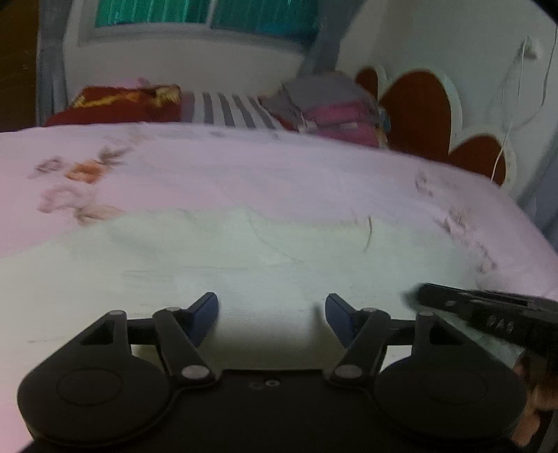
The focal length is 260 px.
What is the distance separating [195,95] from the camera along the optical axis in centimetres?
141.7

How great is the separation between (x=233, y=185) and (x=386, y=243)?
18.7 centimetres

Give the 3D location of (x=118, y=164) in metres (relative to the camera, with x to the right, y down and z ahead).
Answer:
(-0.187, -0.085, 0.260)

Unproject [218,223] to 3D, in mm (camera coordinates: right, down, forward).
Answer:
(-52, -12, 233)

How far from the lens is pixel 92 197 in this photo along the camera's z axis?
0.213 meters

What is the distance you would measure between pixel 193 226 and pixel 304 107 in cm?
130.0

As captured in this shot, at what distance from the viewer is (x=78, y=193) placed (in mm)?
209

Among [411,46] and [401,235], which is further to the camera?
[411,46]

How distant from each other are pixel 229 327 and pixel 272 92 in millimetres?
1852

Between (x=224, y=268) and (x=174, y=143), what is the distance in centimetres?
22.1

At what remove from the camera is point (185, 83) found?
1.425 meters

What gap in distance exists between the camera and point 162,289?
0.560 ft

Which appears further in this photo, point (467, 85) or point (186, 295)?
point (467, 85)

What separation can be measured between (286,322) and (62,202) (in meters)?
0.244

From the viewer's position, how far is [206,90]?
1.513 m

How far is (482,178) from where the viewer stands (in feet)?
2.364

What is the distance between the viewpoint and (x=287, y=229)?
25.2 cm

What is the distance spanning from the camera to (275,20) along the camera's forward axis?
1.326m

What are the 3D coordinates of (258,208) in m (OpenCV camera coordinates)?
(-0.017, -0.029, 0.265)

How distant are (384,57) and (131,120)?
1.698m

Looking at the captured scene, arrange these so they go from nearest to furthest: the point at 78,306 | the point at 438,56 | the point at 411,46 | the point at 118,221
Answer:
1. the point at 78,306
2. the point at 118,221
3. the point at 438,56
4. the point at 411,46

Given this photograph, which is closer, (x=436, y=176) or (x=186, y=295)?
(x=186, y=295)

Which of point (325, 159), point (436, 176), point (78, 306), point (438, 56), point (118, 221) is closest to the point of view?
point (78, 306)
